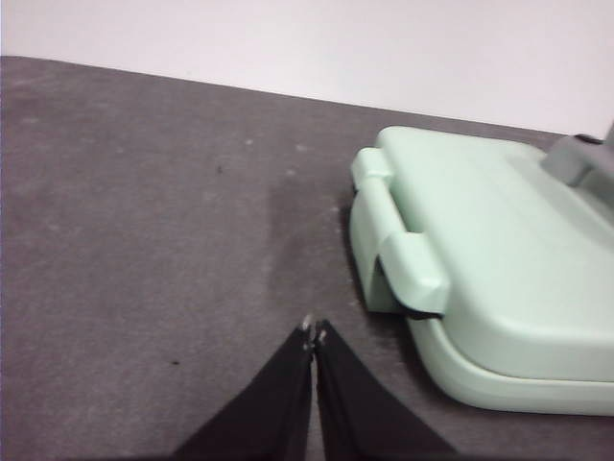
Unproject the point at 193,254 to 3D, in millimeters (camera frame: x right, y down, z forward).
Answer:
(-94, 18, 338)

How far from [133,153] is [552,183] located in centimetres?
39.0

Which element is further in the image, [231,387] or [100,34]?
[100,34]

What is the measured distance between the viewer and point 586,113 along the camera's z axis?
770 millimetres

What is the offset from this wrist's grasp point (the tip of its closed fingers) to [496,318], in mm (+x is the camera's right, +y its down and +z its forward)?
(86, 12, 87)

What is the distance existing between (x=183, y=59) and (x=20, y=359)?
0.523m

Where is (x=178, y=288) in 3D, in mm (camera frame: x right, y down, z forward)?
(-94, 40, 305)

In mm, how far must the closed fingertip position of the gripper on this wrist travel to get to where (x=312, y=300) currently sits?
197

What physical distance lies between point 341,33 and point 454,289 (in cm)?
53.3

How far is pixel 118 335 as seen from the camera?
265 mm

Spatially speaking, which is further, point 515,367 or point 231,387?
point 231,387

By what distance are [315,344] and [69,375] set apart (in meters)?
0.191

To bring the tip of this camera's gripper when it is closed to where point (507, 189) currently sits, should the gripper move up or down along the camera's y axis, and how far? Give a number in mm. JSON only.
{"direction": "up", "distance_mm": 60}

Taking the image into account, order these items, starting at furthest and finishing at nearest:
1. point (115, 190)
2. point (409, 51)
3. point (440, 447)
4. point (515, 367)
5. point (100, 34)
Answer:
point (409, 51) > point (100, 34) > point (115, 190) > point (515, 367) > point (440, 447)

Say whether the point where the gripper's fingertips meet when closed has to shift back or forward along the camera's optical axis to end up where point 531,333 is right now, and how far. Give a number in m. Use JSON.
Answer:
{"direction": "forward", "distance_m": 0.083}

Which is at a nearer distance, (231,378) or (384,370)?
(231,378)

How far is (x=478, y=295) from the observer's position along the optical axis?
0.723 feet

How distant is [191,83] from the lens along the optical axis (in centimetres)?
65.3

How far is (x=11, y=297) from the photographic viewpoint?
0.899 feet

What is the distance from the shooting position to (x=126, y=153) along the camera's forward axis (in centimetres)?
44.7

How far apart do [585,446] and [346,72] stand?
22.86 inches

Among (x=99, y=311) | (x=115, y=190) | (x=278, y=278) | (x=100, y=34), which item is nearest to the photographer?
(x=99, y=311)

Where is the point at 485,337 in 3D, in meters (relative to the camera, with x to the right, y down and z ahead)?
(0.083, 0.052, 0.212)

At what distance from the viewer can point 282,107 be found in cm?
63.9

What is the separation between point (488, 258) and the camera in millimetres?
245

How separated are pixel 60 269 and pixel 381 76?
1.823 feet

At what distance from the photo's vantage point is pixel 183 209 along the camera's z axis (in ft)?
1.257
